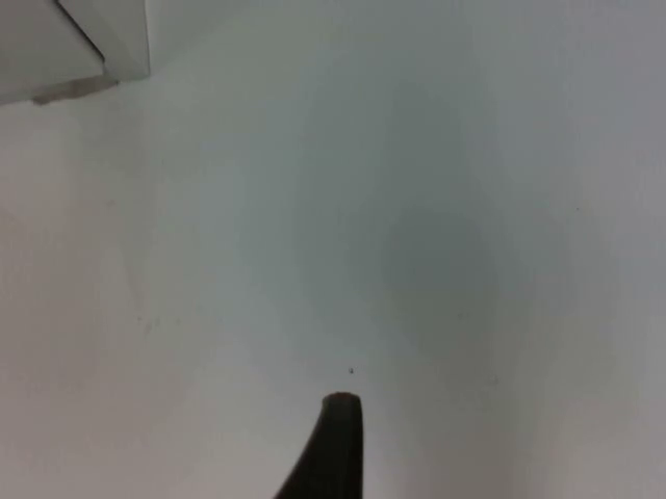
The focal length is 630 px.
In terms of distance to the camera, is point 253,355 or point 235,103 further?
point 235,103

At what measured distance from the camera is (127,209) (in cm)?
36.2

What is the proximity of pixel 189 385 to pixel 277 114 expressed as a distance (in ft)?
0.523

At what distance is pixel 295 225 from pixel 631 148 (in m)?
0.185

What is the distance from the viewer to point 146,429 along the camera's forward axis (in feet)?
1.100

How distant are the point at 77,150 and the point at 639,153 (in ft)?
1.029

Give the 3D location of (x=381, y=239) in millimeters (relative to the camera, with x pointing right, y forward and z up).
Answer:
(27, 345, 15)

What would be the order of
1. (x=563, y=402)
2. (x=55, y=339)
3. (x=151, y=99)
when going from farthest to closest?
(x=151, y=99) > (x=55, y=339) > (x=563, y=402)

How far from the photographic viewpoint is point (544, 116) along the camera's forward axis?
1.151ft

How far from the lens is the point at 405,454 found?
321 millimetres

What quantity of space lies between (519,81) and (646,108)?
0.225 feet

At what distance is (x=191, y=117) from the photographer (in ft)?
1.215

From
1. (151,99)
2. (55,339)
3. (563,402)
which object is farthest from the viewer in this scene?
(151,99)

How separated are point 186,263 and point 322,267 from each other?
7.6 centimetres

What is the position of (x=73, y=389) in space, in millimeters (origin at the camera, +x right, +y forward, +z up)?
(-139, 343, -65)

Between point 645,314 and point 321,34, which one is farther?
point 321,34

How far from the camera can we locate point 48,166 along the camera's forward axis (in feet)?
1.220

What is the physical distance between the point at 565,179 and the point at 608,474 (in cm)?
15.2

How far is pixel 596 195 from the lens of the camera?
13.35 inches

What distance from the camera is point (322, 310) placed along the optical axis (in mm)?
340

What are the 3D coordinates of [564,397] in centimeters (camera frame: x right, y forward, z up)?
(11.6, 32.0, -6.5)

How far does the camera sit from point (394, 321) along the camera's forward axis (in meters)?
0.335

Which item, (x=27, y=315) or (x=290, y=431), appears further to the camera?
(x=27, y=315)
